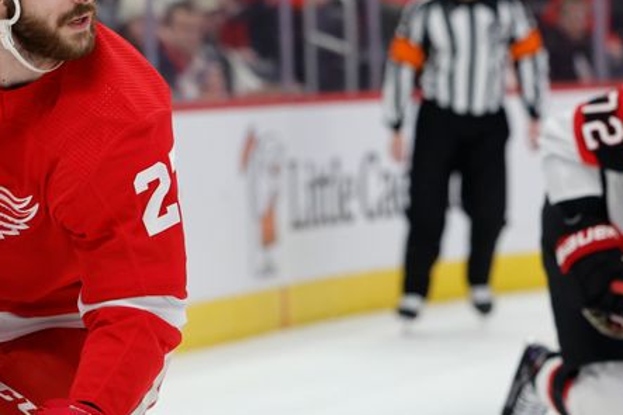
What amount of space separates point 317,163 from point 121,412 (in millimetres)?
10559

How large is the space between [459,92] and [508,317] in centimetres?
141

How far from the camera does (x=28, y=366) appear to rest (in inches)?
202

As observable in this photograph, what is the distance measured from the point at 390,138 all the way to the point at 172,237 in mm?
11373

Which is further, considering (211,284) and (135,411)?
(211,284)

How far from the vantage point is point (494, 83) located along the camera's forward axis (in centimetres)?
1420

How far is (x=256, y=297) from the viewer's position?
46.6 ft

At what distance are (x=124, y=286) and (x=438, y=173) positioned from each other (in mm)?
9692

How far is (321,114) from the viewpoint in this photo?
15241mm

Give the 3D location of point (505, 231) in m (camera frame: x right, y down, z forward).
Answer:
(0.92, 0.11, 17.14)

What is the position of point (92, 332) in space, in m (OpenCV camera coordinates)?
(-0.28, 0.16, 4.63)

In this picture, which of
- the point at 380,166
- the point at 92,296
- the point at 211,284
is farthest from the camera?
the point at 380,166

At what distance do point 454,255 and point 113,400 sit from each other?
1213cm

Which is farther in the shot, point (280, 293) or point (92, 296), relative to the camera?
point (280, 293)

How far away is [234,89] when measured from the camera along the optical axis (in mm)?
14833

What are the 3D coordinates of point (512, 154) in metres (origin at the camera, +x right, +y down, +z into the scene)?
(0.95, -0.25, 17.02)

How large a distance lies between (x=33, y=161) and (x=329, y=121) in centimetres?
1053

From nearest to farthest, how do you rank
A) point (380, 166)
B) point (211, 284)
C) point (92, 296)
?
point (92, 296), point (211, 284), point (380, 166)

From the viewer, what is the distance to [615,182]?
7916 millimetres

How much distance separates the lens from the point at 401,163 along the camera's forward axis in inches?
622

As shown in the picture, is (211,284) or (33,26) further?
(211,284)

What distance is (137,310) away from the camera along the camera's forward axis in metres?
4.60

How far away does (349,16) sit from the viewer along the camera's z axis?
16386 mm
